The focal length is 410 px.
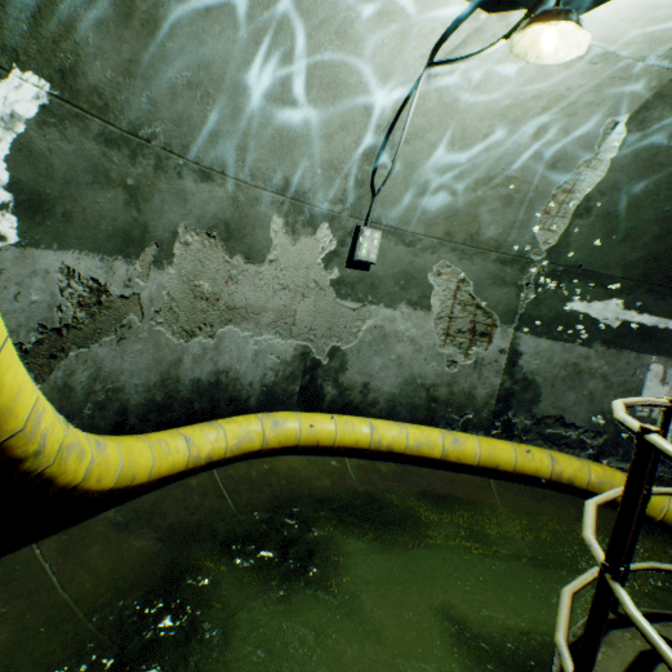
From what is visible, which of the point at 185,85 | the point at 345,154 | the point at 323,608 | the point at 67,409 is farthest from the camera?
the point at 345,154

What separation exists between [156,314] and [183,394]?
91 cm

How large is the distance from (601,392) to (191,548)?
5.43 meters

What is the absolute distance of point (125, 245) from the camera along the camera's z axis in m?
3.14

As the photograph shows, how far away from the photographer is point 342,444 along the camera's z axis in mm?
4957

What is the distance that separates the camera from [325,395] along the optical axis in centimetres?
523

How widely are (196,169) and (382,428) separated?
3.55 meters

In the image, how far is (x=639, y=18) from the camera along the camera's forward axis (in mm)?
2868

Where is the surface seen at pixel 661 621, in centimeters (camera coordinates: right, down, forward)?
(183, 160, 249)

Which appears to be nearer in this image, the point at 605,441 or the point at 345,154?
the point at 345,154

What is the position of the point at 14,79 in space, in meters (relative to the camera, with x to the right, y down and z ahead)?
(-1.71, -1.37, 2.06)

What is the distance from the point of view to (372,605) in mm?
3472

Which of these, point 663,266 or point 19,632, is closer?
point 19,632

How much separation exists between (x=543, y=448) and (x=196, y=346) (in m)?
4.84

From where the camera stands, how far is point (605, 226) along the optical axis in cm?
509

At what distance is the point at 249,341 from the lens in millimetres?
4503

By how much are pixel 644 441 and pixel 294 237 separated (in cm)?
369

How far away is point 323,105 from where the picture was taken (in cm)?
372

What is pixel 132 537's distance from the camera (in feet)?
10.6

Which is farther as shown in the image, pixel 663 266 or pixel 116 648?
pixel 663 266

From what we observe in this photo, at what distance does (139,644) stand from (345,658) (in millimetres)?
1343

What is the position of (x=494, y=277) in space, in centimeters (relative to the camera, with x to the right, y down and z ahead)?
(205, -77, 539)

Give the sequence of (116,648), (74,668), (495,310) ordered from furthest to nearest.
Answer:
(495,310), (116,648), (74,668)
